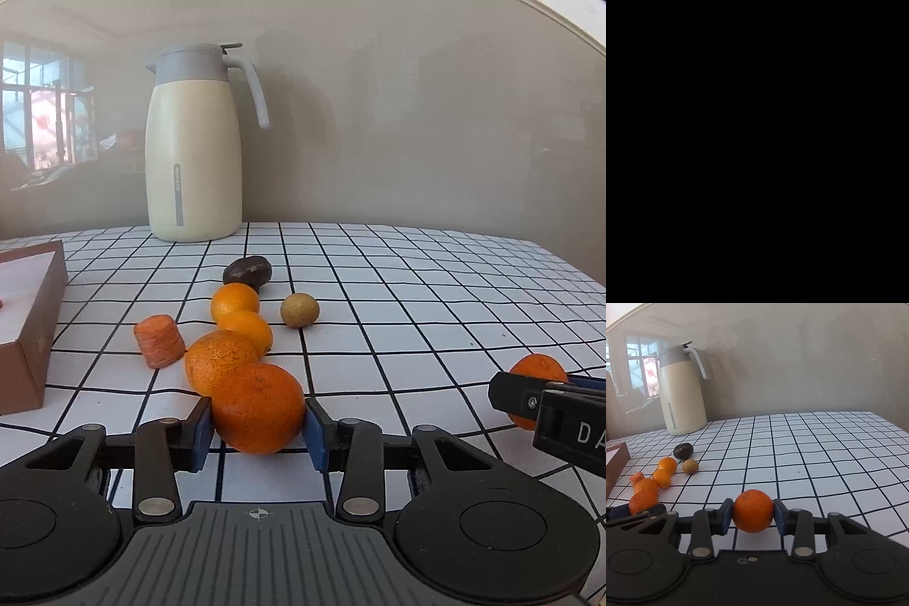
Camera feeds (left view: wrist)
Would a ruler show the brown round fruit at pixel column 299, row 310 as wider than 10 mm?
Yes
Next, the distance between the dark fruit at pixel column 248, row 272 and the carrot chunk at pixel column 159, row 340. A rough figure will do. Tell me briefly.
Estimated: 105 mm.
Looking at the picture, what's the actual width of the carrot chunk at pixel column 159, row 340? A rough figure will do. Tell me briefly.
Probably around 27 mm.
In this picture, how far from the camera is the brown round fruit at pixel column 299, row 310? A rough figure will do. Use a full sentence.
The camera is 239 mm from the brown round fruit at pixel column 299, row 310.
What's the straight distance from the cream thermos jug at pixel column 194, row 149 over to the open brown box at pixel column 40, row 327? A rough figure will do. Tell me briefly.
I get 282 mm.
